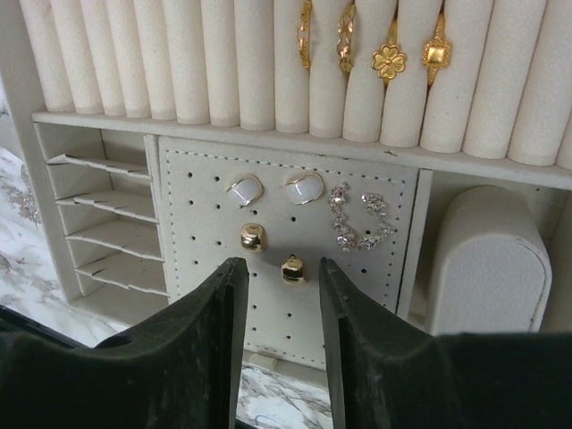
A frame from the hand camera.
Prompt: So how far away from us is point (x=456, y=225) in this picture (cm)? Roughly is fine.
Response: about 13cm

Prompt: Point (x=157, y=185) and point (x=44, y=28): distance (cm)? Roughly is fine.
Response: about 8cm

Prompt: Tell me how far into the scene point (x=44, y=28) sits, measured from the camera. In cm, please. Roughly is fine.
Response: about 16cm

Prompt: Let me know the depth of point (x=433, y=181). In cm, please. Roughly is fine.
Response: about 15cm

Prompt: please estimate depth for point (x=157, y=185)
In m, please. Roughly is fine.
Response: about 0.16m

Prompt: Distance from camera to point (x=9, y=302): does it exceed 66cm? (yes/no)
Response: no

